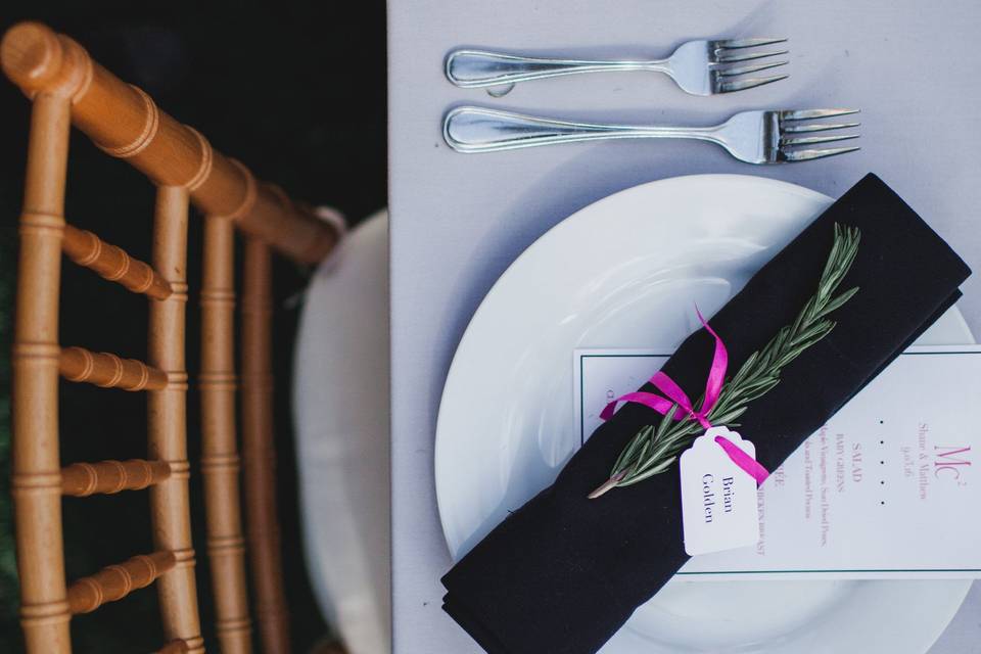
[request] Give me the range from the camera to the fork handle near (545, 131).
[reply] 61.9 cm.
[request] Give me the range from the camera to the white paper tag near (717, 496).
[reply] 57.9 cm.
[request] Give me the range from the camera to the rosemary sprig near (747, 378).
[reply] 57.5 cm.
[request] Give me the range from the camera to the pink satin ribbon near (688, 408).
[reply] 57.9 cm.
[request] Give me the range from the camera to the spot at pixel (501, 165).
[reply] 62.3 cm.
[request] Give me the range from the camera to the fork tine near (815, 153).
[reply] 61.1 cm.
